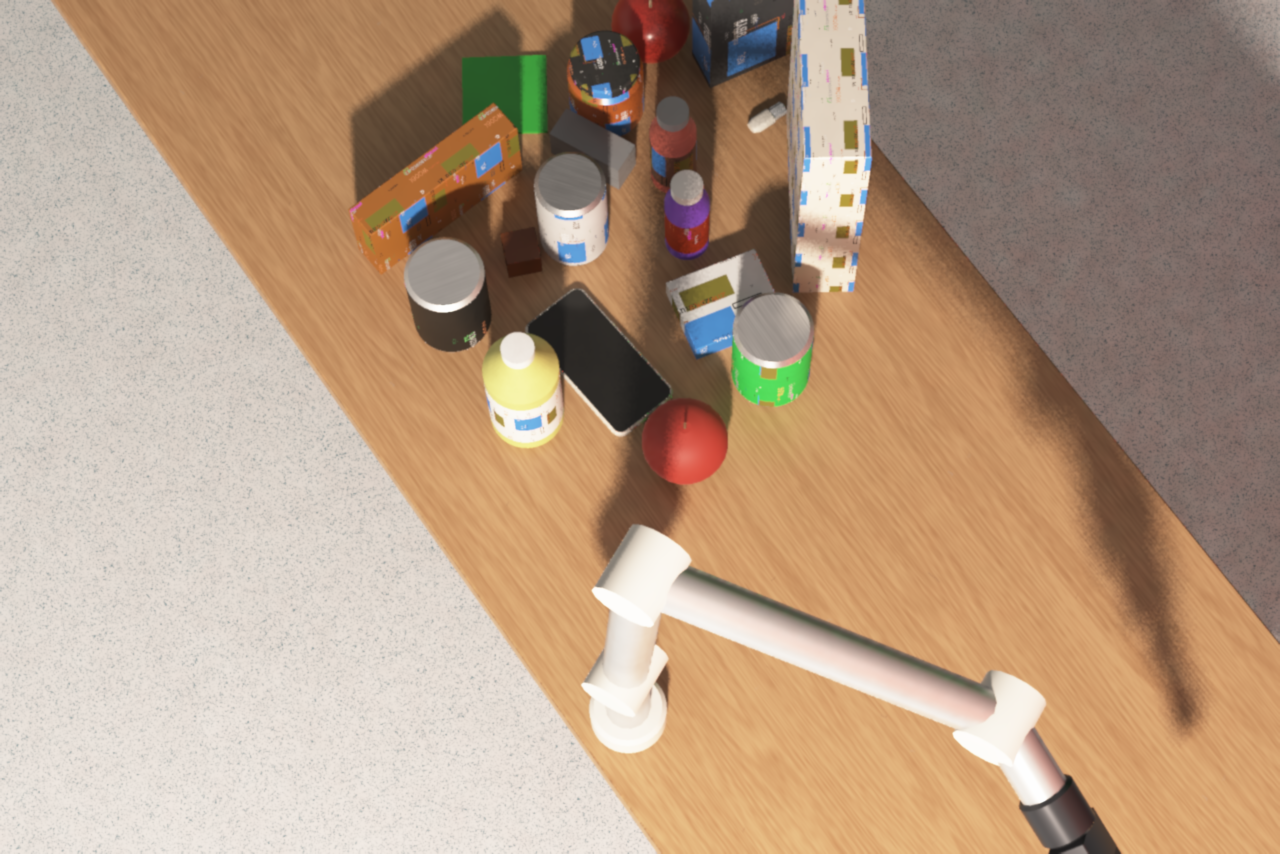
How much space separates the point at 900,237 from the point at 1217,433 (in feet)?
2.548

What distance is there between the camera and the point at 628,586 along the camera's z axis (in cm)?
212.8

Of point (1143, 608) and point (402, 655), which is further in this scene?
point (402, 655)

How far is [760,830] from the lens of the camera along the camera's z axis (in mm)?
2569

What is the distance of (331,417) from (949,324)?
0.947 meters

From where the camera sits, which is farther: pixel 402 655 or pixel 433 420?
pixel 402 655

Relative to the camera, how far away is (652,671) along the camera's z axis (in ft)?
8.024

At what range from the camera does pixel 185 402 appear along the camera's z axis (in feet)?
11.208

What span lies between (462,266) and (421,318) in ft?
0.219

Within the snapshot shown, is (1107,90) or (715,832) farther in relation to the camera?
(1107,90)

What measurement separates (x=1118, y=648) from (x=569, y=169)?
2.185ft

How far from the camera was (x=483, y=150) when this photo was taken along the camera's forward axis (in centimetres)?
269.7

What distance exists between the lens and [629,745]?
2.565 m

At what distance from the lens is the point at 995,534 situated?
2659 mm

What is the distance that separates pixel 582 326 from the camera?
8.948 ft

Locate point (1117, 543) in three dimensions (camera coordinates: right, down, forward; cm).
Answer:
(43.9, 10.7, 265.4)

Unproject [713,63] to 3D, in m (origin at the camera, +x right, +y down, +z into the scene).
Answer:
(0.071, -0.349, 2.772)

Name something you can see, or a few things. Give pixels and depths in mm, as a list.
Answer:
- box [827, 142]: 2469 mm
- bottle [687, 216]: 2668 mm
